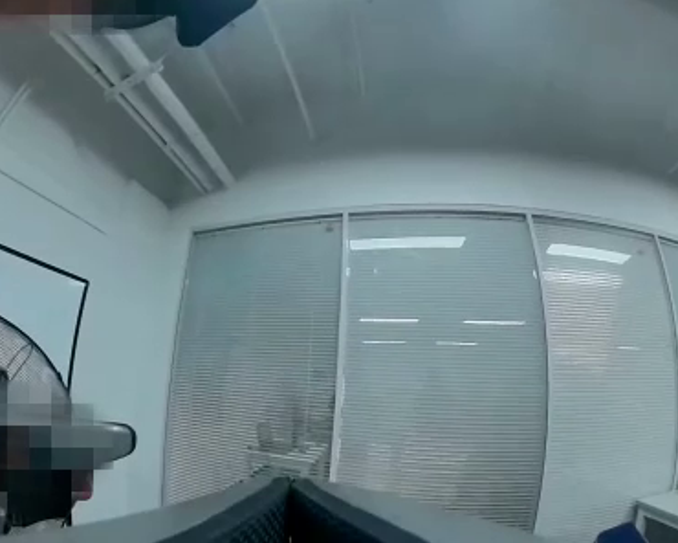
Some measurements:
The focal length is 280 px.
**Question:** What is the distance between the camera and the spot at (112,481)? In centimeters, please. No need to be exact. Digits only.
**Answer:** 112

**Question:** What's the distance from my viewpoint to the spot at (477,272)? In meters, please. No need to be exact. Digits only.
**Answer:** 1.65

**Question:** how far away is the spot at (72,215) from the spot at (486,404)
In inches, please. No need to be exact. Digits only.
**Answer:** 108

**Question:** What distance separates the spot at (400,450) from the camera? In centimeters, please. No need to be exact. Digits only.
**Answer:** 128

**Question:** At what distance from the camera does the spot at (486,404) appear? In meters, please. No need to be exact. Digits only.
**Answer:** 1.33

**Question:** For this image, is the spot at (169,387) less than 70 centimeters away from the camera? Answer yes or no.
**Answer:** no

